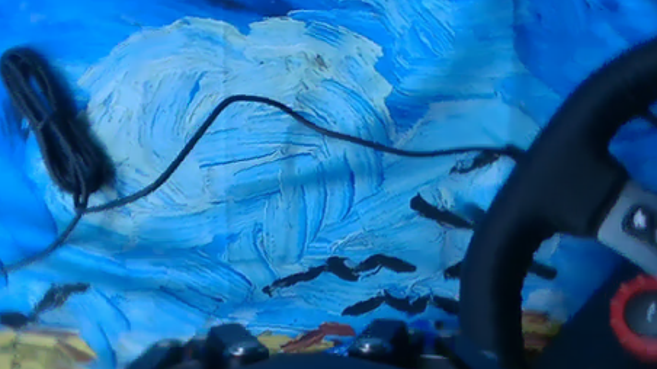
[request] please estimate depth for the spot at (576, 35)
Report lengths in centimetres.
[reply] 42.8
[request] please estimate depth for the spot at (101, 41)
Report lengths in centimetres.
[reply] 36.4
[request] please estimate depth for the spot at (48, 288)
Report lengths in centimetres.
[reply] 37.3
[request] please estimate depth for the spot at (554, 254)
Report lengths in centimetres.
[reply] 44.4
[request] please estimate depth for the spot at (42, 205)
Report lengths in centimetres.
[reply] 36.7
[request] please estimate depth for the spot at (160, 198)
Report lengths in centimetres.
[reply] 38.2
